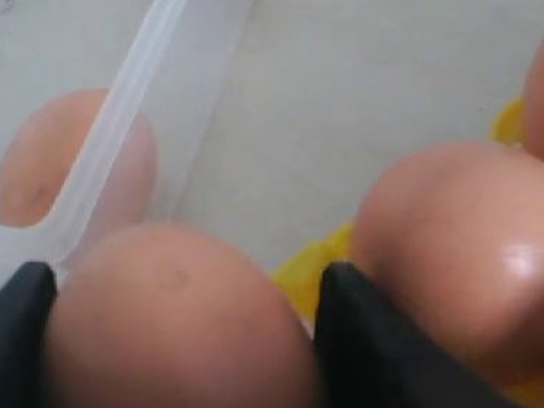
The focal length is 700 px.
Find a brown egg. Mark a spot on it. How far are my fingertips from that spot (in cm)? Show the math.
Where the fingertips would meet: at (190, 311), depth ≈ 12.0 cm
Brown egg: at (185, 391), depth ≈ 8.5 cm
Forward = object depth - fingertip depth = 8.5 - 12.0 = -3.5 cm
Right of the fingertips ≈ 0.0 cm
Down from the fingertips ≈ 0.0 cm
Straight-line distance = √(forward² + right² + down²) = √((-3.5)² + 0.0² + 0.0²) = 3.5 cm
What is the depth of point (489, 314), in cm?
11.2
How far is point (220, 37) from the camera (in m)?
0.255
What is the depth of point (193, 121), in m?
0.240
